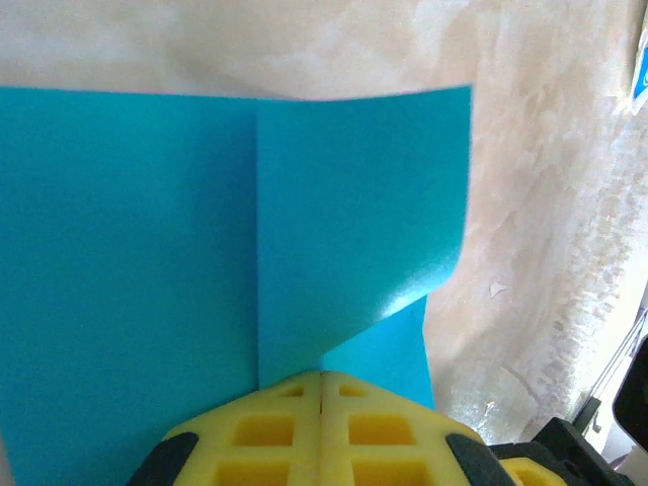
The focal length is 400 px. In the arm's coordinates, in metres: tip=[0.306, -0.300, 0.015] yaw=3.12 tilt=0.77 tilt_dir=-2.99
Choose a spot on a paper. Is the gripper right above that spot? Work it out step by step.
Paper: pixel (353, 204)
Going straight down, the gripper lands at: (318, 389)
Offset right in the image ≈ 0.007 m
Offset up in the image ≈ 0.044 m
Image right, in the arm's axes = (cos(yaw), sin(yaw)) = (cos(3.12), sin(3.12)) = (-1.000, 0.022)
Image up, in the arm's axes = (-sin(yaw), cos(yaw)) = (-0.022, -1.000)
Move = offset right × image right + offset up × image up = 0.007 × (-1.000, 0.022) + 0.044 × (-0.022, -1.000) = (-0.008, -0.044) m
Goal = tip + move = (0.306, -0.300) + (-0.008, -0.044) = (0.298, -0.344) m
Length of the move = √((-0.008)² + (-0.044)²) = 0.045 m
Lined up (within 0.02 m)? 0.045 ≥ 0.02, so no
